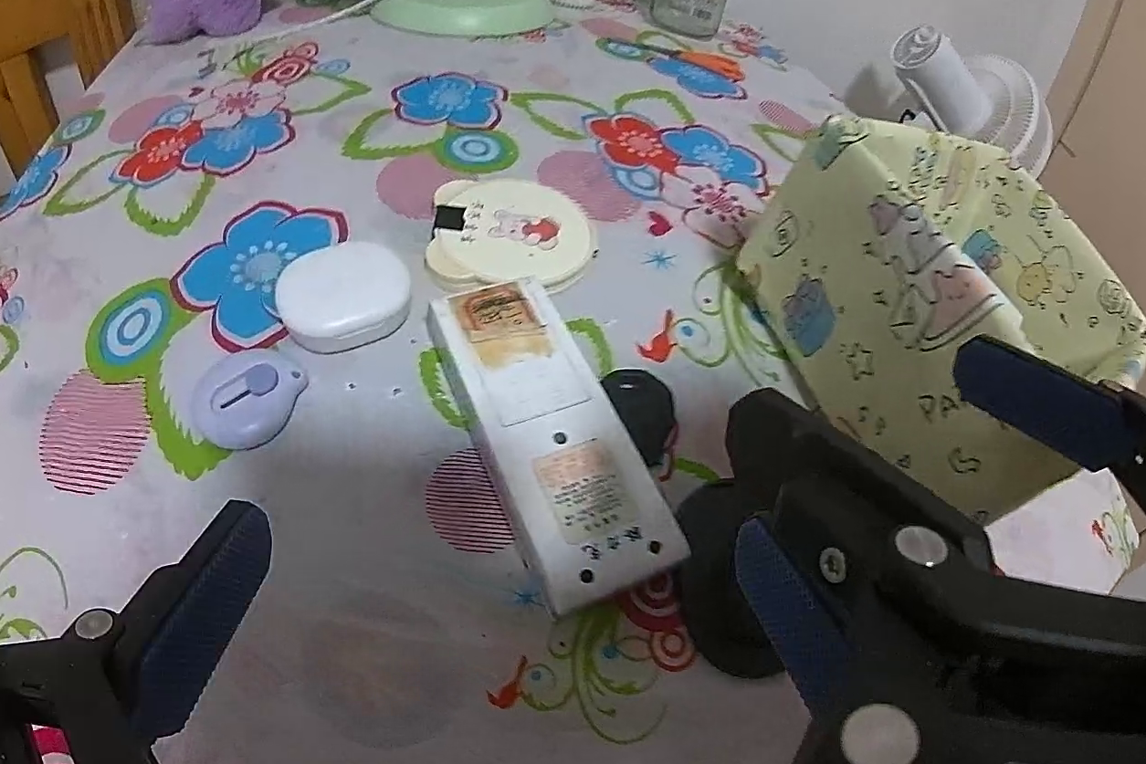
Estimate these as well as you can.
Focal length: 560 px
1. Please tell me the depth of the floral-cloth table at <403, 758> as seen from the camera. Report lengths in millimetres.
Around 126 mm.
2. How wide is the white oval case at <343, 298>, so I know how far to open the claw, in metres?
Around 0.053 m.
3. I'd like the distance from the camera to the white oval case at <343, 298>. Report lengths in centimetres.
Around 20.8 cm.
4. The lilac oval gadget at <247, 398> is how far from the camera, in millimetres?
Around 185 mm.
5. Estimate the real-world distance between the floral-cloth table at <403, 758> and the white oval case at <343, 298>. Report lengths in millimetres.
Around 161 mm.
